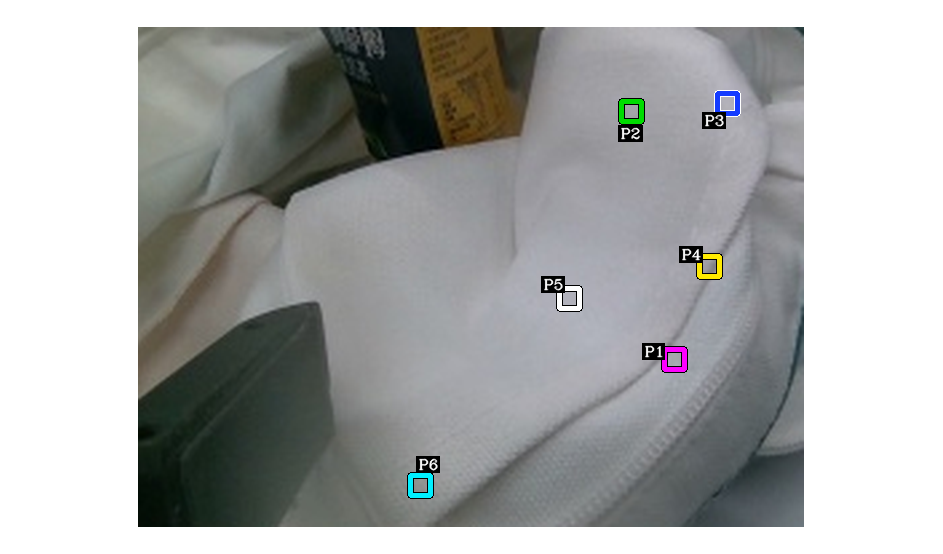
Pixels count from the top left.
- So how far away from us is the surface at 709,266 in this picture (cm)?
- Around 12cm.
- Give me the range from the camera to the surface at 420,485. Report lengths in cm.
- Around 10cm.
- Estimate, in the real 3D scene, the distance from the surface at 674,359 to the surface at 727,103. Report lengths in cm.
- Around 7cm.
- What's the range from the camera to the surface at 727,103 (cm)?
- Around 14cm.
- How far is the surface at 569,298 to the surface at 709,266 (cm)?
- Around 3cm.
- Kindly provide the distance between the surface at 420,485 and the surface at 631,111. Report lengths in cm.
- Around 11cm.
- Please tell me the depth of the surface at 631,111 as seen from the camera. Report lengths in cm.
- Around 15cm.
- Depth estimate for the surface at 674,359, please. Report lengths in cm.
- Around 11cm.
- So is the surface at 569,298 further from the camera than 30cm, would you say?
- No.
